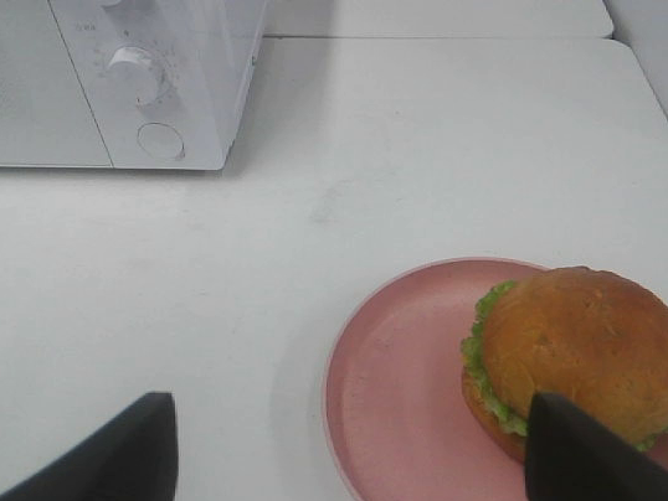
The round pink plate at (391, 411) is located 27.5 centimetres from the end effector's fingertips.
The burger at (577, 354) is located 21.5 centimetres from the end effector's fingertips.
